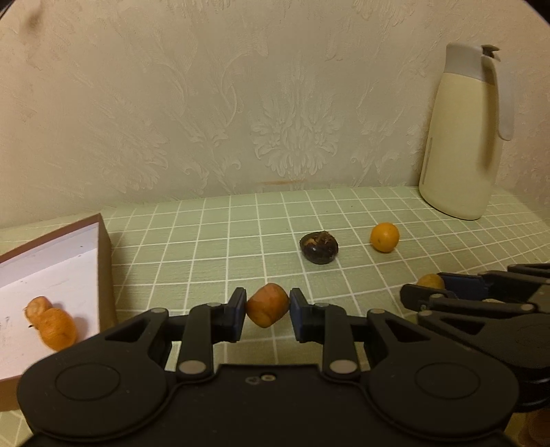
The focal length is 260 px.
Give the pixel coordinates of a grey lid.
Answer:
(463, 61)

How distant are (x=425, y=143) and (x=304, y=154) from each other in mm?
232

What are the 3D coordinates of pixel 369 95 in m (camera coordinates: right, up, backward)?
(0.155, 0.216, -0.339)

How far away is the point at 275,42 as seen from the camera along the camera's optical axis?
0.29 meters

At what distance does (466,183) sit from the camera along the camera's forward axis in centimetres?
28.8

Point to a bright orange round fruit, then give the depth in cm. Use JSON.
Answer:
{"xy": [384, 237], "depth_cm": 25.4}

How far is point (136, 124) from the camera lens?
0.33 metres

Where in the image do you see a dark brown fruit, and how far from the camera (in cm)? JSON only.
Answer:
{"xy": [319, 248], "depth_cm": 24.8}

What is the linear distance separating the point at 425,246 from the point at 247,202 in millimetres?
249

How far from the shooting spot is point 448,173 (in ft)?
1.00

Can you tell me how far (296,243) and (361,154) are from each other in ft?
0.71

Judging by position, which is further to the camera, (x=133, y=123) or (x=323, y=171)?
(x=323, y=171)

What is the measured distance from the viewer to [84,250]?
27.4 cm

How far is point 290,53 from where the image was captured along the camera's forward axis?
29.7 cm

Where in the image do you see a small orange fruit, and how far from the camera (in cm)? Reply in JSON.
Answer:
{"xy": [267, 309], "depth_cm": 14.0}

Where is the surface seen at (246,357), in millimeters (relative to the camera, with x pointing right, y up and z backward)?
(-18, -93, -175)

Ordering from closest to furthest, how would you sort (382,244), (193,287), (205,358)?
(205,358), (193,287), (382,244)

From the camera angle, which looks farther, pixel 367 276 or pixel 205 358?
pixel 367 276

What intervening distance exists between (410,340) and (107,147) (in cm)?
44.4

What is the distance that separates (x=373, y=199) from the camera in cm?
36.7

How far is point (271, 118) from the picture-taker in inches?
13.83
